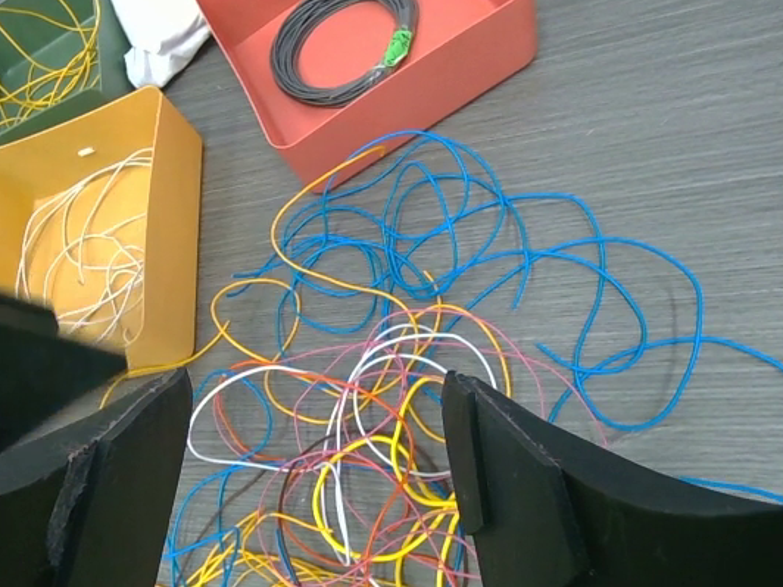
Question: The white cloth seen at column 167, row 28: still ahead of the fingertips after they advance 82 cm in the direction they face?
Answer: no

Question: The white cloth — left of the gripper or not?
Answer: yes

